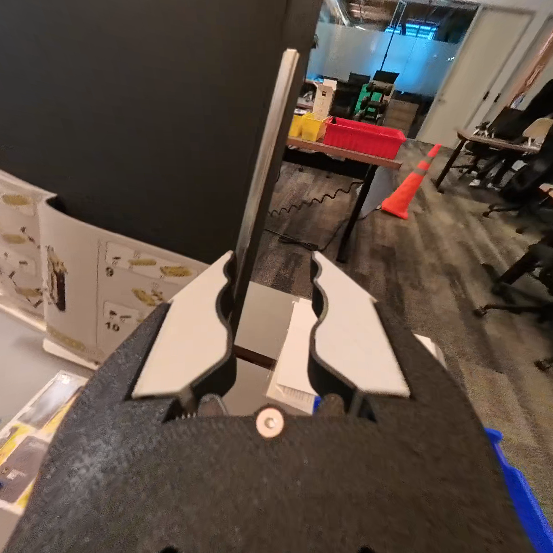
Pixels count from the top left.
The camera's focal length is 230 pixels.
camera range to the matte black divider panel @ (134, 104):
6.4 inches
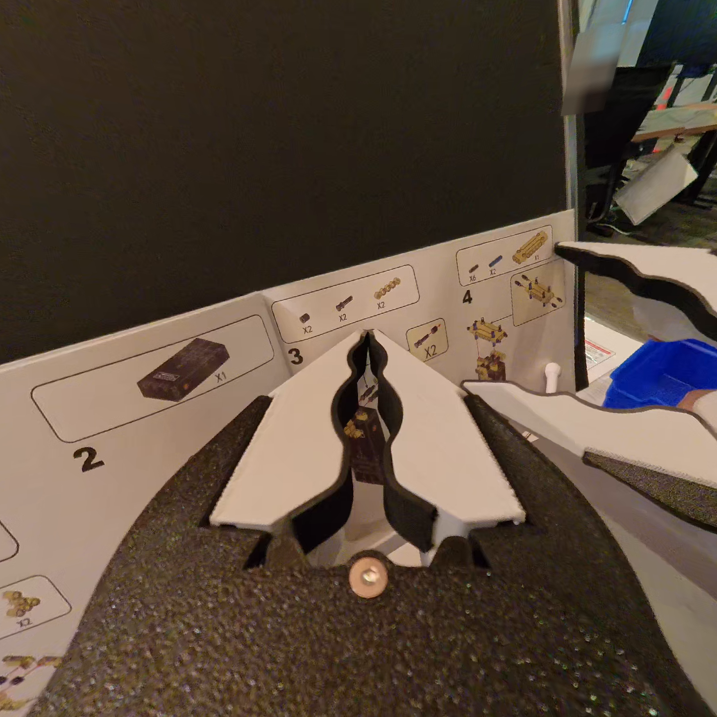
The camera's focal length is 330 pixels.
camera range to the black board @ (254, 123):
4.5 inches
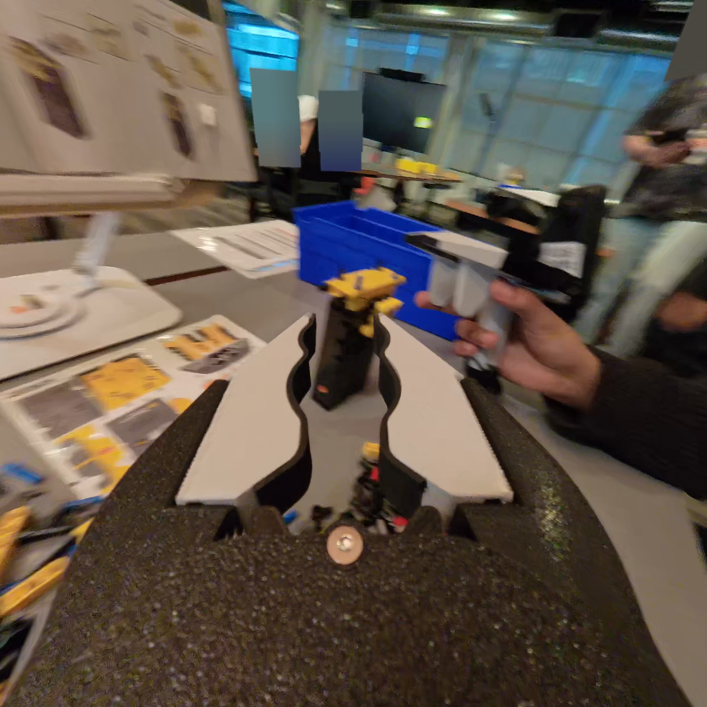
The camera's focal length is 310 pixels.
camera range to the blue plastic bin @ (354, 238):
16.4 inches
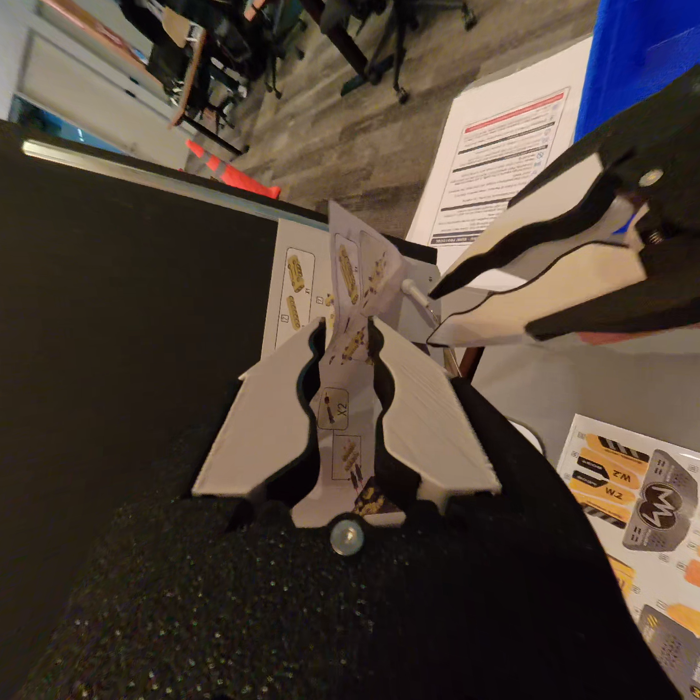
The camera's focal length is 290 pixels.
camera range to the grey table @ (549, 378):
11.3 inches
